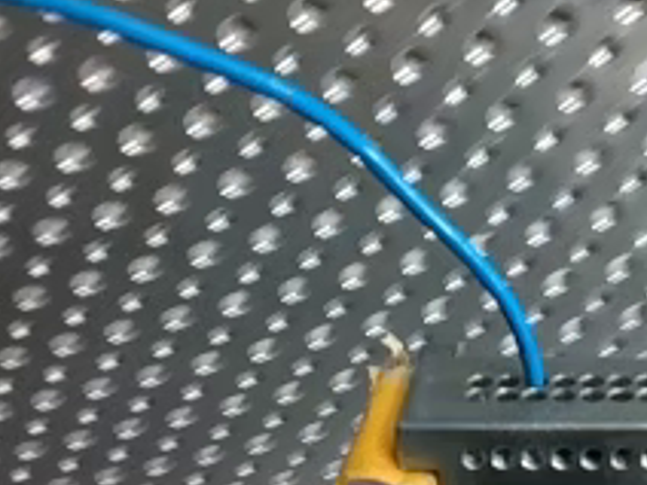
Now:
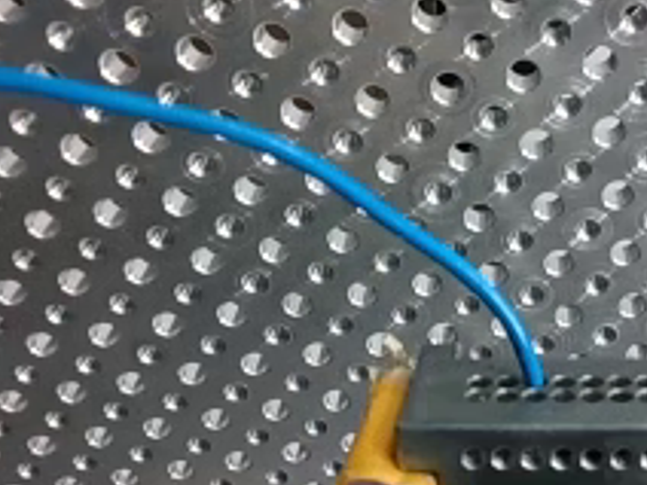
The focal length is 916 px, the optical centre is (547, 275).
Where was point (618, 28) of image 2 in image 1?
out of view
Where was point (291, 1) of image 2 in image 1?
out of view
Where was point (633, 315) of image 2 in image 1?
out of view
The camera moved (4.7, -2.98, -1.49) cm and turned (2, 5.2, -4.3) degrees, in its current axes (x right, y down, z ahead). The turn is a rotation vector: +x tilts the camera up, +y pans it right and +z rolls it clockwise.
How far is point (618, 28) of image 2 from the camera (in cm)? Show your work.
In image 1: out of view, so can't triangulate
Depth ≈ 23.3 cm
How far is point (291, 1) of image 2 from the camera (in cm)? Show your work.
In image 1: out of view, so can't triangulate
Depth ≈ 22.6 cm
